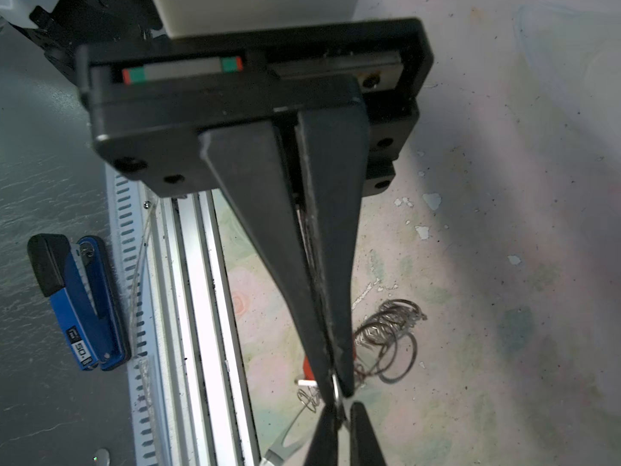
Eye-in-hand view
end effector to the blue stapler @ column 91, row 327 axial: 7.2 inches
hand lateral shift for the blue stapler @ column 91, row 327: 10.7 inches to the left
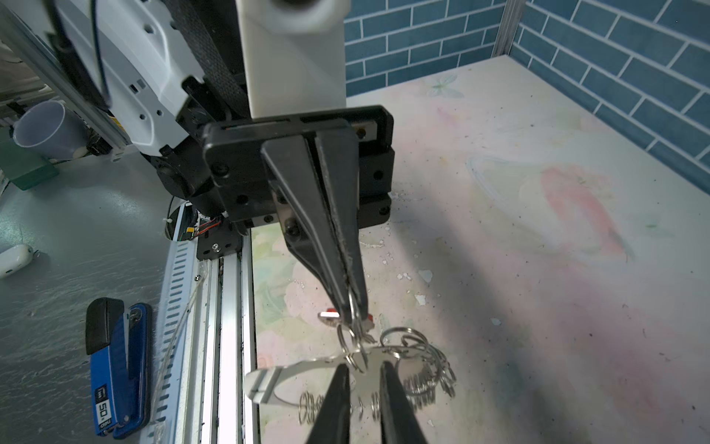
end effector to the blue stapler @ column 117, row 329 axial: 6.6 inches
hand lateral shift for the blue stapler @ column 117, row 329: 12.2 inches to the left
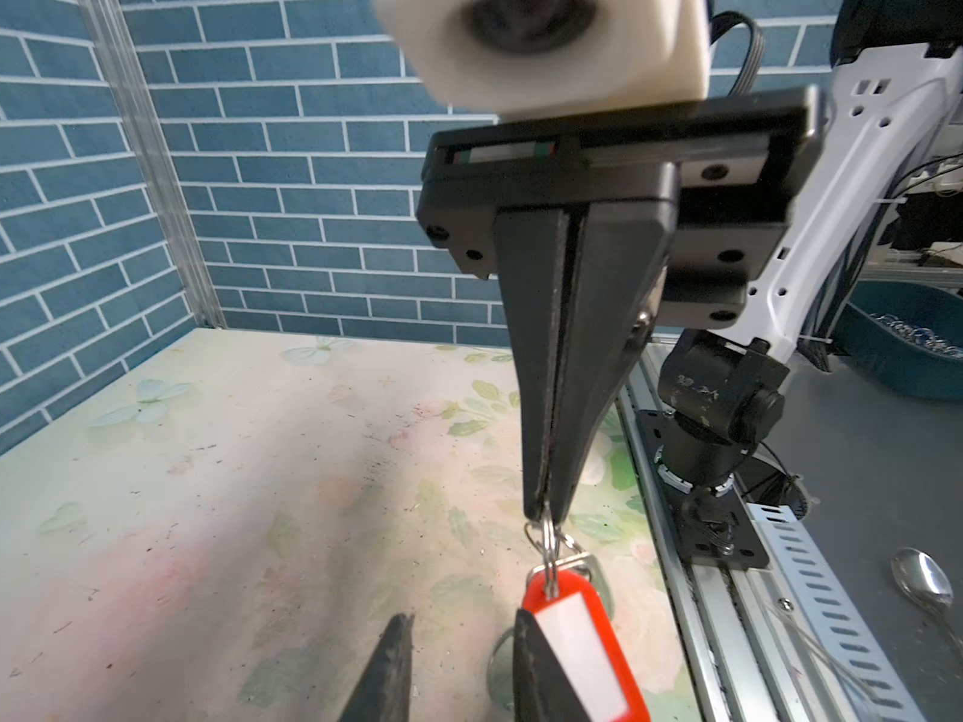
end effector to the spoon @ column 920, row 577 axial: 6.2 inches
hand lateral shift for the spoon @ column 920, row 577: 14.3 inches to the right
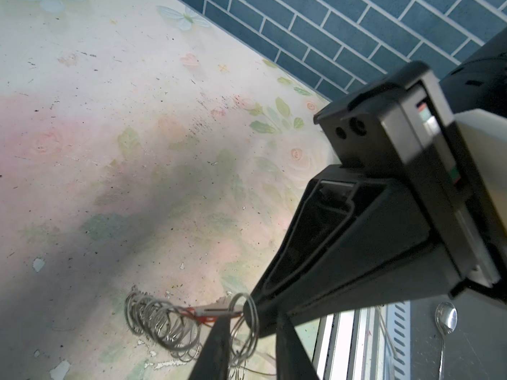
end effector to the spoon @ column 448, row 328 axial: 6.6 inches
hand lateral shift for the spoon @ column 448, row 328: 11.7 inches to the right
